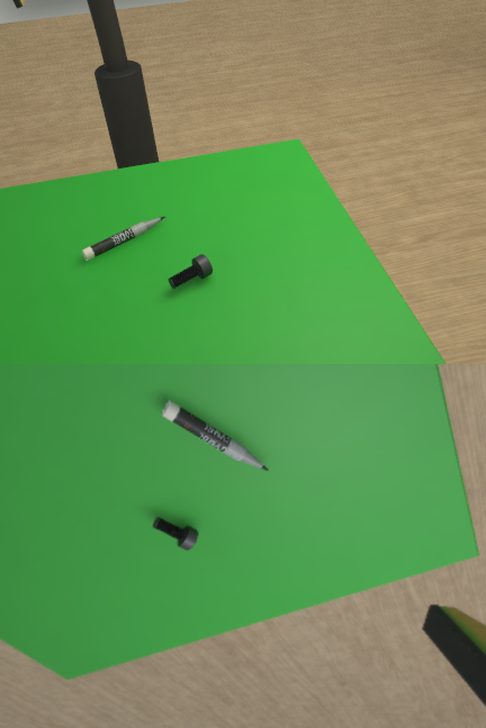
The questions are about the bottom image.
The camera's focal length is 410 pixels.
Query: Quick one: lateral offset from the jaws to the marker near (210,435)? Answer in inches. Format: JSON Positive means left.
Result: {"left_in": -0.7}
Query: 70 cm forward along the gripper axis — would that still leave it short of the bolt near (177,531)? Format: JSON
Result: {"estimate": false}
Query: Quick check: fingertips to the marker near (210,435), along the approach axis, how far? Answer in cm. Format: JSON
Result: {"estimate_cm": 24.7}
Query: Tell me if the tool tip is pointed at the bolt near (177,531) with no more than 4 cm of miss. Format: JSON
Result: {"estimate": false}
